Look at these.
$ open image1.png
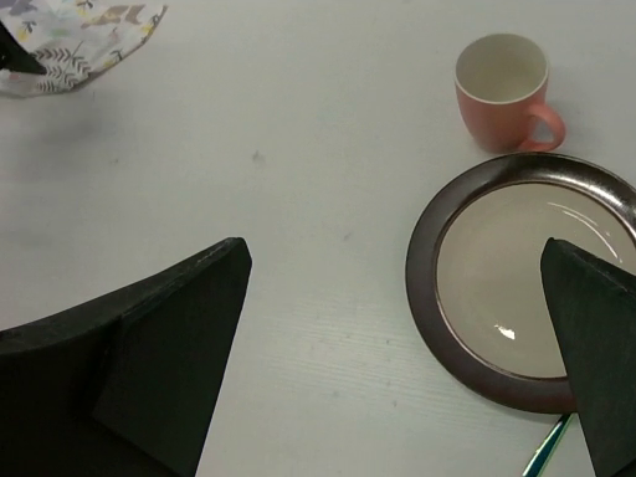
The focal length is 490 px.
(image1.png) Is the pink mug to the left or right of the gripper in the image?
right
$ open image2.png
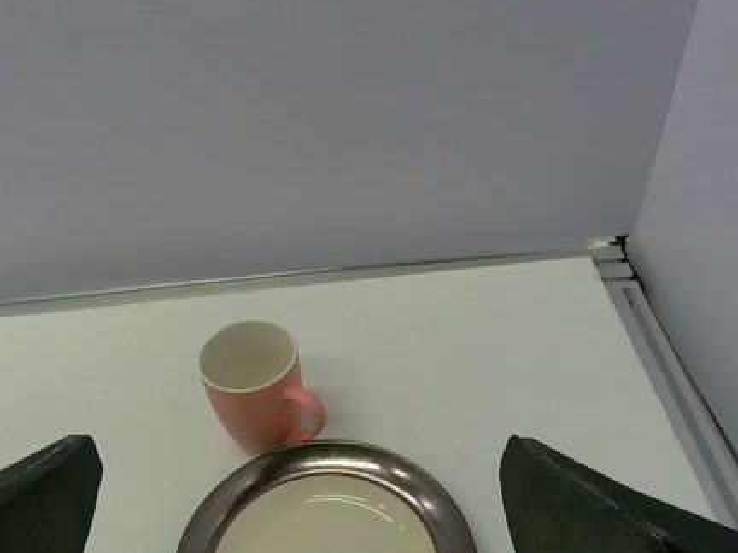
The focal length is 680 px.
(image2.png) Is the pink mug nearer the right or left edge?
left
